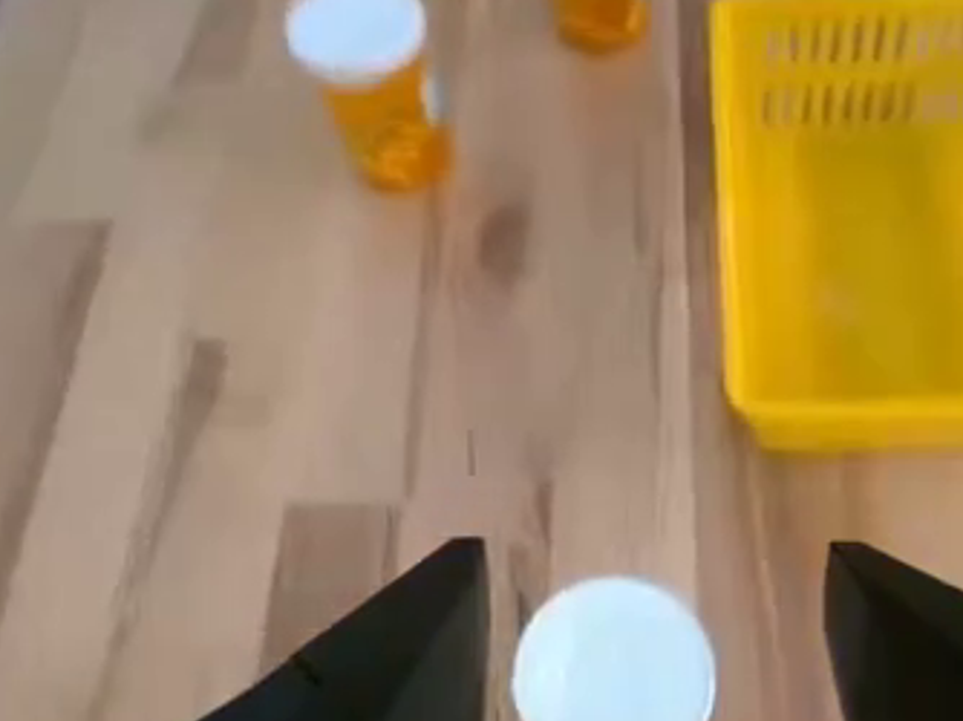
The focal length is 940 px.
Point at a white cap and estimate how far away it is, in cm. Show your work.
Pixel: (612, 656)
Endpoints: (514, 682), (713, 682)
Size in the image = 713 - 514 = 199 px
Actual size ≈ 4.3 cm
Distance = focal length * actual size / size in the image = 940 * 4.3 / 199 = 20.3 cm
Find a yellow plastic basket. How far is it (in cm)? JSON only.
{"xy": [947, 307], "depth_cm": 30.6}
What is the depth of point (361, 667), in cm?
7.3
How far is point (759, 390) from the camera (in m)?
0.30
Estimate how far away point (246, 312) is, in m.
0.34
